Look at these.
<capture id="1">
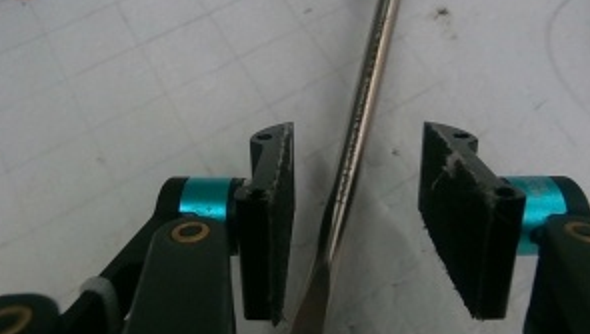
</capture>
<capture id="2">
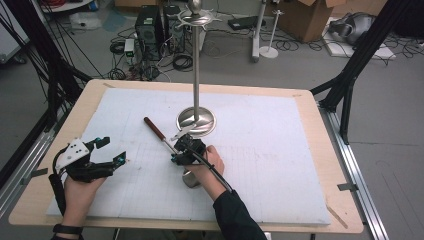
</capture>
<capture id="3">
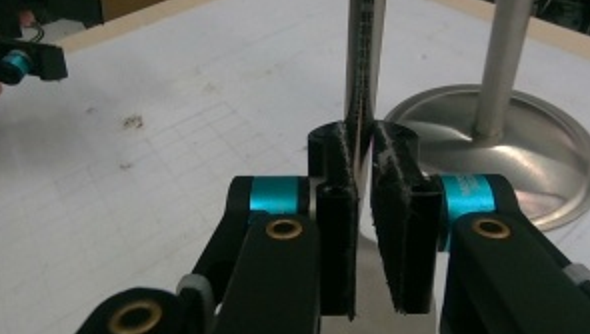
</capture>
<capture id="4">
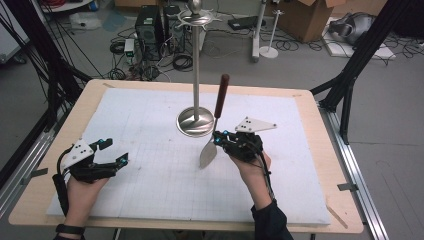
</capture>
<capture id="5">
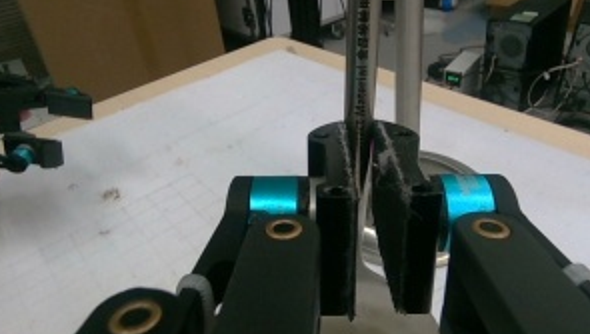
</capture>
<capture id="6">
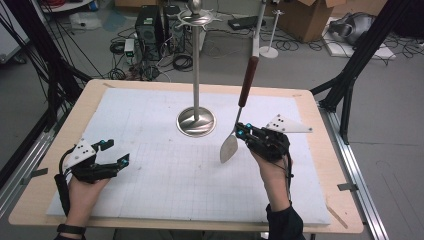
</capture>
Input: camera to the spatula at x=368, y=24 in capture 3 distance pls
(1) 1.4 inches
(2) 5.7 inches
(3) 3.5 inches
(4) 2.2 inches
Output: 3
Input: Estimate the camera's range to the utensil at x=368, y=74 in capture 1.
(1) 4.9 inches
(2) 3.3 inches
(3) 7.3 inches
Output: 1
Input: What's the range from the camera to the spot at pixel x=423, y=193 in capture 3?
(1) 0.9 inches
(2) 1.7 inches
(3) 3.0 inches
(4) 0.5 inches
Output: 3
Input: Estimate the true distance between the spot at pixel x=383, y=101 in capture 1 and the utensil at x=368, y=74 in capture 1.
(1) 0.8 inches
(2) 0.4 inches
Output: 2
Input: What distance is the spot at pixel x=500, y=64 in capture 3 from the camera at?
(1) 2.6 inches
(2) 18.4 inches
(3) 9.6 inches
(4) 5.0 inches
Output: 3
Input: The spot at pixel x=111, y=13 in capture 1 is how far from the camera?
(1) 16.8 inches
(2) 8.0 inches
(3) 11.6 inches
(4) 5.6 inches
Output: 4
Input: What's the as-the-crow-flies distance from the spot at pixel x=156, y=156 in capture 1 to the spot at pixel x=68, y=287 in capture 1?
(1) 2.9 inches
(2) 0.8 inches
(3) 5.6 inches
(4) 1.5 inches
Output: 4
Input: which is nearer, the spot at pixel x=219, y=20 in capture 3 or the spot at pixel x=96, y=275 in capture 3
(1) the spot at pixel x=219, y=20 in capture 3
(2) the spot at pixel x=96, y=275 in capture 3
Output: 2
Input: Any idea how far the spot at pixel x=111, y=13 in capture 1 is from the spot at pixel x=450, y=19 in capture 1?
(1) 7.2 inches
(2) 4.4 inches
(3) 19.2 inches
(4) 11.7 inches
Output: 2
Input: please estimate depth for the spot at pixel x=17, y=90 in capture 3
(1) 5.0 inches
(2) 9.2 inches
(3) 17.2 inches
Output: 3
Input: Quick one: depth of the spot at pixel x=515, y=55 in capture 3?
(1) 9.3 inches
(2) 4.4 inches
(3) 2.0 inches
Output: 1
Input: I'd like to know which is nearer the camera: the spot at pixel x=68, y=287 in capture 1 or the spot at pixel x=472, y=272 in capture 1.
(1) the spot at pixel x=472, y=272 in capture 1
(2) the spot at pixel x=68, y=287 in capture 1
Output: 1
